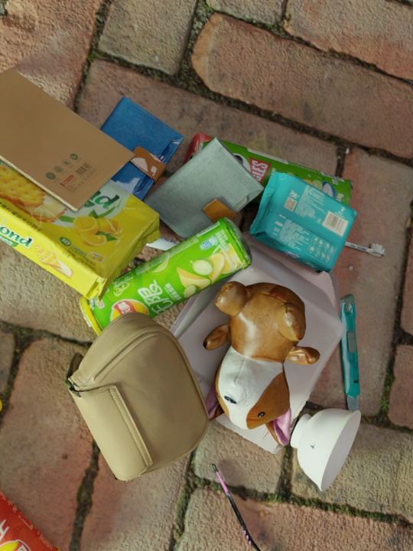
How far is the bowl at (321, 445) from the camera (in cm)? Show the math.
Edges: (326, 408), (326, 490)
True size across the view: about 11.1 cm
Size in pixels = 490 - 408 = 82 px
Focal length: about 700 px
Depth = focal length * true size / size in pixels = 700 * 11.1 / 82 = 94.8 cm
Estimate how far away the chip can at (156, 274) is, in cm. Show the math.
Edges: (88, 325), (243, 238)
True size across the view: about 22.6 cm
Size in pixels = sqrt((243 - 88)^2 + (325 - 238)^2) = 178 px
Depth = focal length * true size / size in pixels = 700 * 22.6 / 178 = 88.9 cm
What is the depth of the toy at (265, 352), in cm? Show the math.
Edges: (278, 284), (279, 445)
True size across the view: about 19.8 cm
Size in pixels = sqrt((279 - 278)^2 + (445 - 284)^2) = 161 px
Depth = focal length * true size / size in pixels = 700 * 19.8 / 161 = 86.1 cm
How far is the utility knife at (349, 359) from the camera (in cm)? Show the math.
Edges: (347, 295), (352, 410)
True size across the view: about 16.8 cm
Size in pixels = sqrt((352 - 347)^2 + (410 - 295)^2) = 115 px
Depth = focal length * true size / size in pixels = 700 * 16.8 / 115 = 102.3 cm
